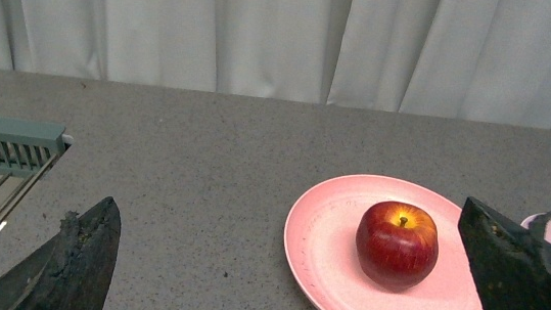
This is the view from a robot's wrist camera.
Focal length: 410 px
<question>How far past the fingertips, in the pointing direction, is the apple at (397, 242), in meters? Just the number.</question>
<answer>0.190</answer>
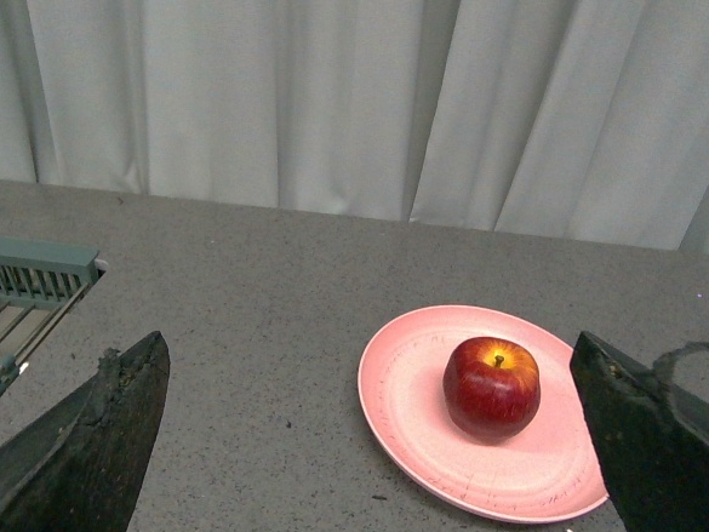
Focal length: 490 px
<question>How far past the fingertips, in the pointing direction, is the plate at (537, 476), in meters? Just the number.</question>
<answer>0.163</answer>
